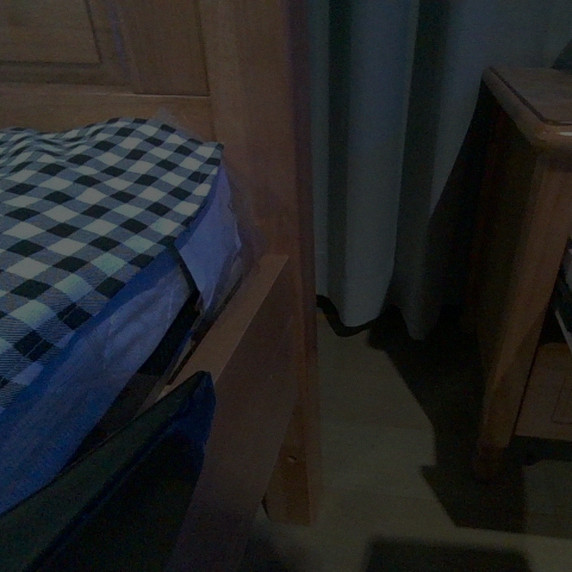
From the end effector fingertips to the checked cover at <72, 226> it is 0.209 m.
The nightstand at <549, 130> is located 0.359 m from the end effector's fingertips.
